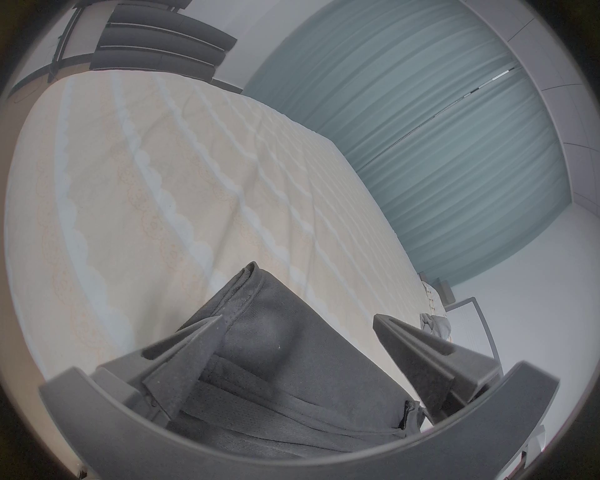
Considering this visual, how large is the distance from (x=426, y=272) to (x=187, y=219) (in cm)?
210.8

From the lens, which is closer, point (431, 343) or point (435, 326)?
point (431, 343)

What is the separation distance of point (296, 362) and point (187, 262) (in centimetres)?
11.8

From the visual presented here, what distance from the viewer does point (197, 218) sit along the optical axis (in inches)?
4.98

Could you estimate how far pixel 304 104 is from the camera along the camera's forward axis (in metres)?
1.319

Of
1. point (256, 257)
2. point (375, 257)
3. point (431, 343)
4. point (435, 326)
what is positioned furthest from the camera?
point (435, 326)

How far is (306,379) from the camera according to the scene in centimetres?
11.2

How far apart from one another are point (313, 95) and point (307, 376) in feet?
6.243

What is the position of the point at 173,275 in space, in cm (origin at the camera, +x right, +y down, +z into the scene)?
(-8.7, 2.4, 9.3)

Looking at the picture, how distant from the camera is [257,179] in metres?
0.214

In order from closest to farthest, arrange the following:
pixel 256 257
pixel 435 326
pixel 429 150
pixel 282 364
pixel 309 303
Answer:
pixel 282 364 → pixel 256 257 → pixel 309 303 → pixel 435 326 → pixel 429 150

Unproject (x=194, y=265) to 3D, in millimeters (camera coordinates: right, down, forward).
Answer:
(-79, 18, 108)

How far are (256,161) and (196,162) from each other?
0.103 metres

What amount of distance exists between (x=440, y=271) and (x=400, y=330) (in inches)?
83.22

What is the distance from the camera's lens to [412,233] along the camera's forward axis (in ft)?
4.690

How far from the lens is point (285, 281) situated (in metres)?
0.168

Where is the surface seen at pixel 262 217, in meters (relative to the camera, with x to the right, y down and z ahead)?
(-0.044, -0.027, 0.186)

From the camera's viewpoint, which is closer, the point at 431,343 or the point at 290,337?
the point at 431,343

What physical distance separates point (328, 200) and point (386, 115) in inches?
55.44

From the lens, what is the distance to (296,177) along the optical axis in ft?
1.011

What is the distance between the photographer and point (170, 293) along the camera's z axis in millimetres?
87

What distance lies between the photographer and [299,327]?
136mm
